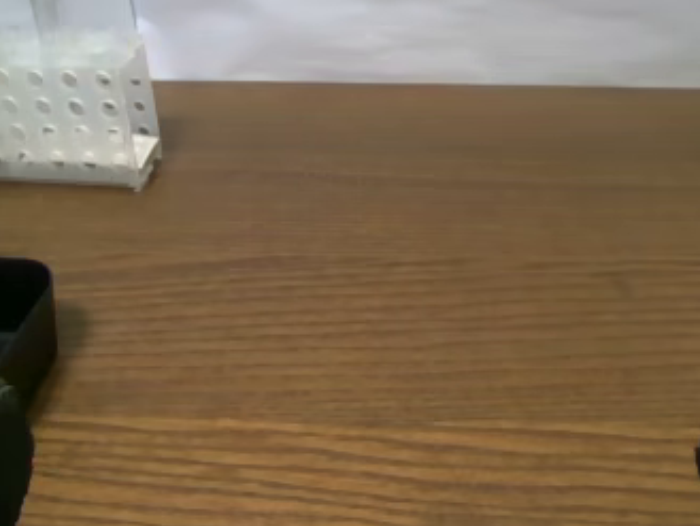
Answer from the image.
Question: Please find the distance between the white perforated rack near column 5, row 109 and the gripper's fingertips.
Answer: 16.8 inches

